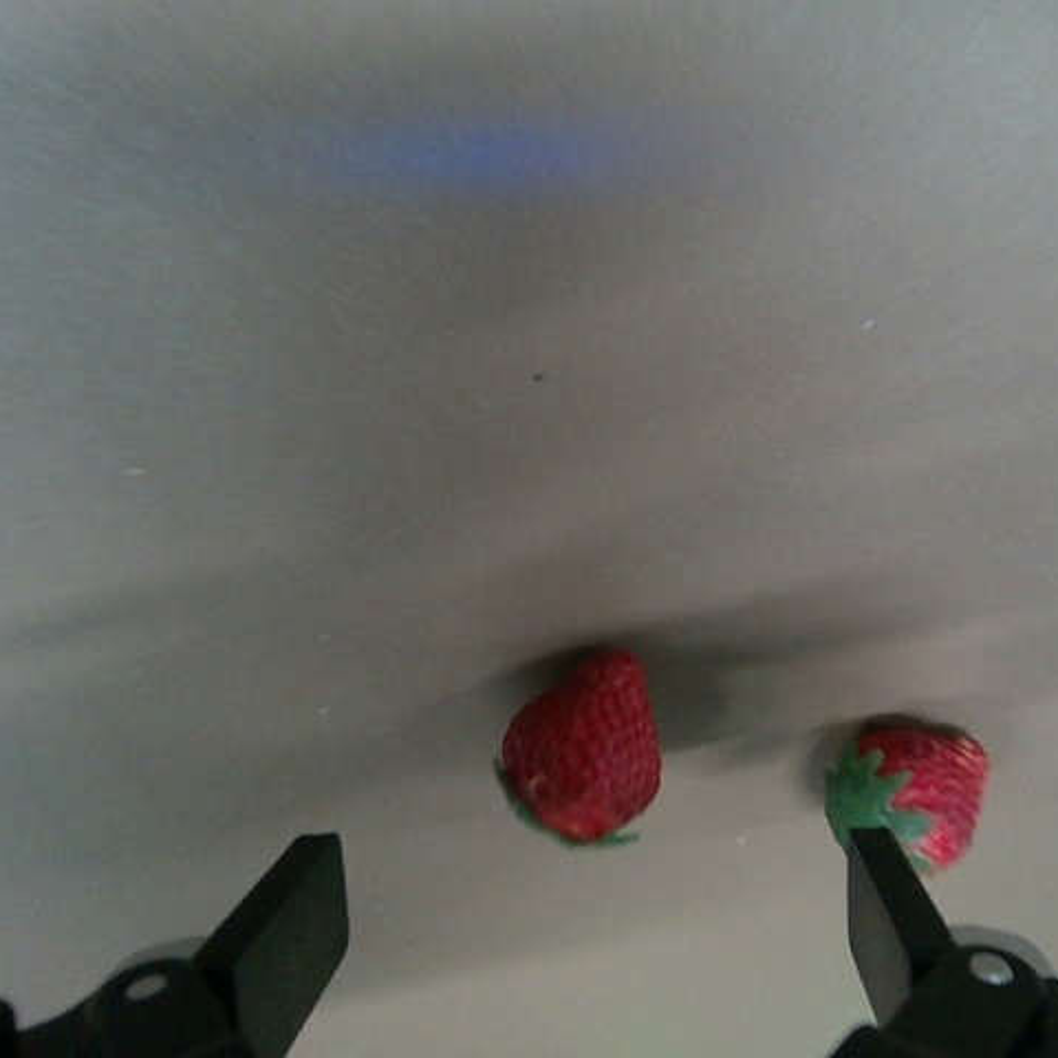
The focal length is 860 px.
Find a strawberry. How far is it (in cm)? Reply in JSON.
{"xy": [583, 759], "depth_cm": 16.8}
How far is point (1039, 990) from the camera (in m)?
0.100
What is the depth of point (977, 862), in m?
0.228
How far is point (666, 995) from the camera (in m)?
0.258
